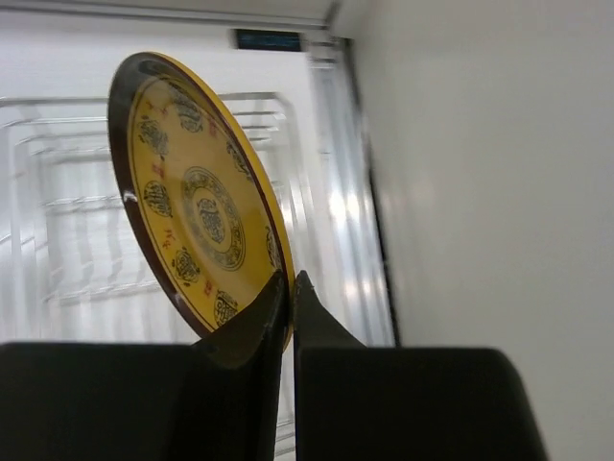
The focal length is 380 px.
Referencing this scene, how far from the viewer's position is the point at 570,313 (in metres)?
0.310

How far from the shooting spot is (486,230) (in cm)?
39.1

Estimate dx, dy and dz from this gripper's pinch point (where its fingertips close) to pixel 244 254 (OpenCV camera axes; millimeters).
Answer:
(-24, -7, 34)

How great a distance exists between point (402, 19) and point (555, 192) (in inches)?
12.65

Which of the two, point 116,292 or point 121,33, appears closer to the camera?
point 116,292

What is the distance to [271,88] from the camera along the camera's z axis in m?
0.550

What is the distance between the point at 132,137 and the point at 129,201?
3.5 cm

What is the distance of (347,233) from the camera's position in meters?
0.571

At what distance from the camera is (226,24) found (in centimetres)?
54.9

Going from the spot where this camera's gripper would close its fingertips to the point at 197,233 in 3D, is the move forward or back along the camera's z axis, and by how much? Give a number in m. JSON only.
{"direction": "forward", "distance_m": 0.059}

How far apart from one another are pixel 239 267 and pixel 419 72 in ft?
1.311

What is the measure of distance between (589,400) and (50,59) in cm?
68.4

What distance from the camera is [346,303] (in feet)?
1.744

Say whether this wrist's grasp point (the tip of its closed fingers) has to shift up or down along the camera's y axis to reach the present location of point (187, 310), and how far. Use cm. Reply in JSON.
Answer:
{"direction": "down", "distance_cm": 2.6}

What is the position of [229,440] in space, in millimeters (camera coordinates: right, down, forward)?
(-11, 28, 51)

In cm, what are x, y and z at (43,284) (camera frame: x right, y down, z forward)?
(-30.6, 5.6, 43.1)

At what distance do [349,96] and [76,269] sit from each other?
471 millimetres

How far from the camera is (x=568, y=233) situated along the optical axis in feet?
0.998

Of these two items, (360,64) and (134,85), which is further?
(360,64)

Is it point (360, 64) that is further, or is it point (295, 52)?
point (360, 64)

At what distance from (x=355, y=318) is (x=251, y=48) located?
16.66 inches

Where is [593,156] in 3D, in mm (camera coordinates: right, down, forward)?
(215, -60, 279)

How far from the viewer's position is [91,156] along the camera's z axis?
46.7cm

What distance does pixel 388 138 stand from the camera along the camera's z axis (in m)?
0.566

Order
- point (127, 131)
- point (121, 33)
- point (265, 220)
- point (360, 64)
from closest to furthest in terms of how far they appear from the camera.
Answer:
1. point (265, 220)
2. point (127, 131)
3. point (121, 33)
4. point (360, 64)

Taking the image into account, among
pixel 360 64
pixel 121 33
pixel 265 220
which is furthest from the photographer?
pixel 360 64

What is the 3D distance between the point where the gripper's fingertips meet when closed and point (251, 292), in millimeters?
44
